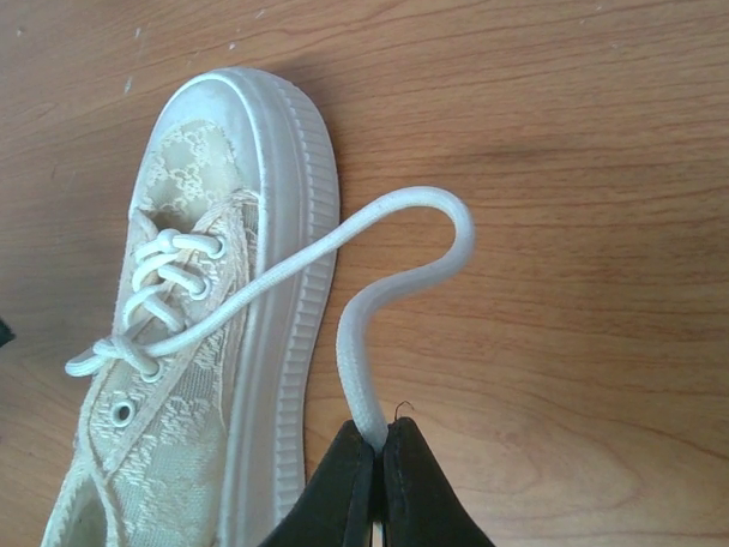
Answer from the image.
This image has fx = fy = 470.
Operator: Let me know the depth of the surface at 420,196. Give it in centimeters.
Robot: 14
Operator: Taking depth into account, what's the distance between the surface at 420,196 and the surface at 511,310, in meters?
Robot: 0.05
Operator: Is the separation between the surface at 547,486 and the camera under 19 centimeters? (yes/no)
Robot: Yes.
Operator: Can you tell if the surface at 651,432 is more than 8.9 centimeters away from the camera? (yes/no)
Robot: Yes.
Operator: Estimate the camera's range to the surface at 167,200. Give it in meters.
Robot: 0.21
